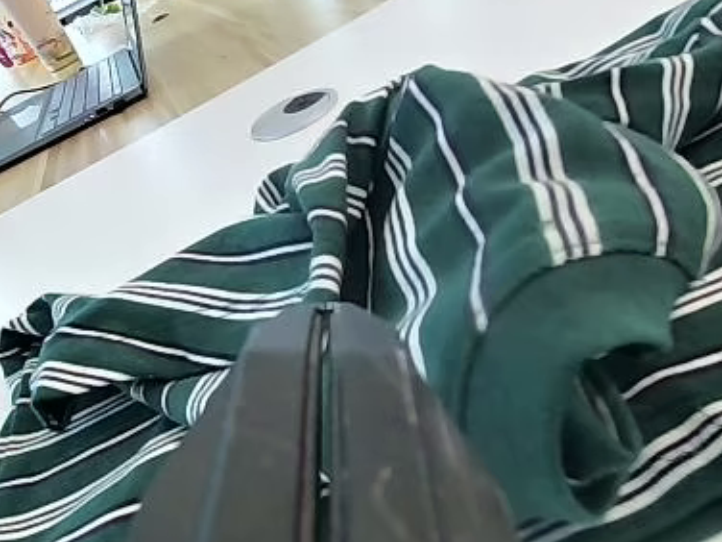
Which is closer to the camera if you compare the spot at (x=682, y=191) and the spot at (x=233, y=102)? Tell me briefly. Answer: The spot at (x=682, y=191) sits closer.
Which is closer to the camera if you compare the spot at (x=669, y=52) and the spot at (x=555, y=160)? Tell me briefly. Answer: The spot at (x=555, y=160) sits closer.
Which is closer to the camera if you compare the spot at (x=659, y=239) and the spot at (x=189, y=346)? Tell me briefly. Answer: The spot at (x=659, y=239) sits closer.
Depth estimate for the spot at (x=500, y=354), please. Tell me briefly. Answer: I'd say 11.5 cm.
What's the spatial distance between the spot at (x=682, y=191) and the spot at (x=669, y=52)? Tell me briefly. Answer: Approximately 8.6 cm.
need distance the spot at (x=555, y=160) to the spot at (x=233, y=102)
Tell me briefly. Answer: About 32.1 cm apart.
